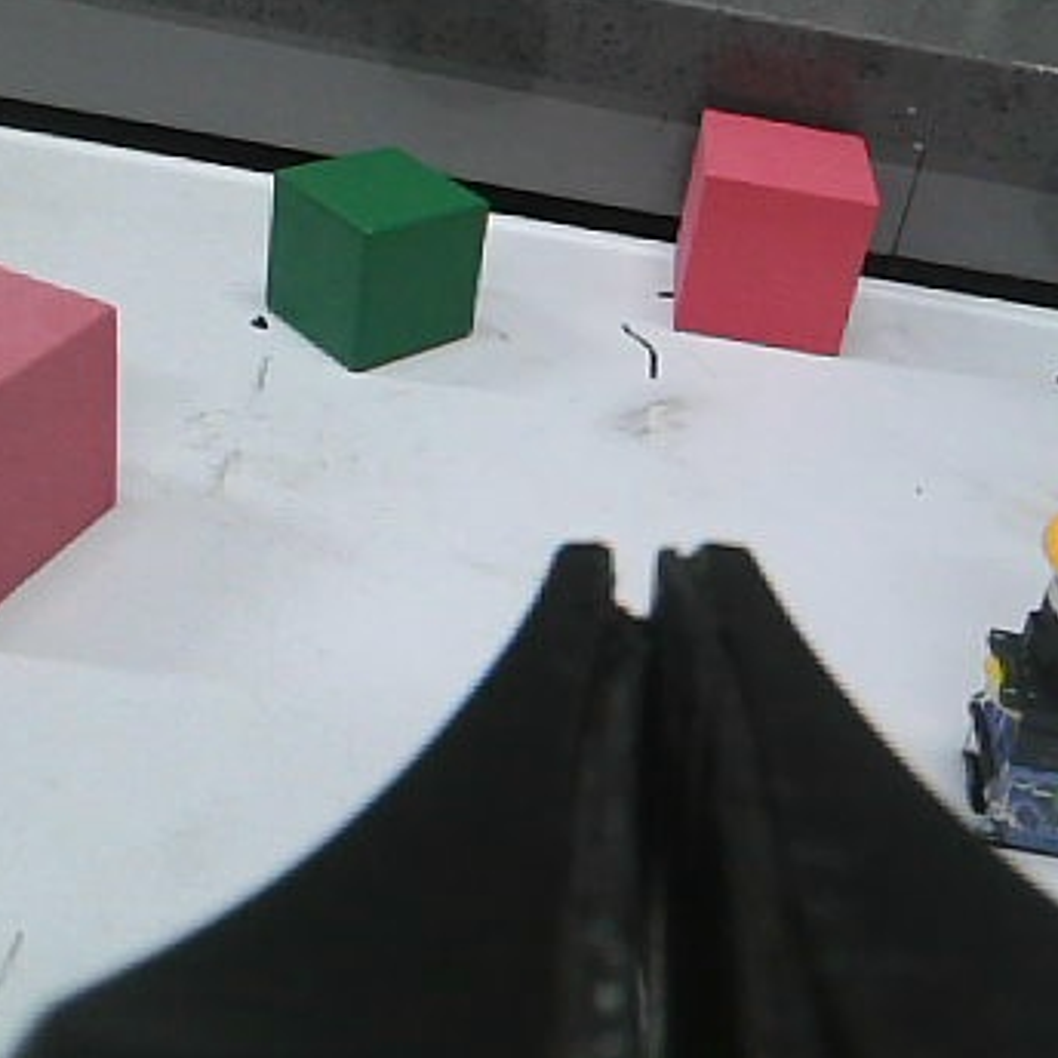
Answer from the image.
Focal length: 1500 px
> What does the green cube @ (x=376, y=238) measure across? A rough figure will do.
Maybe 6 cm.
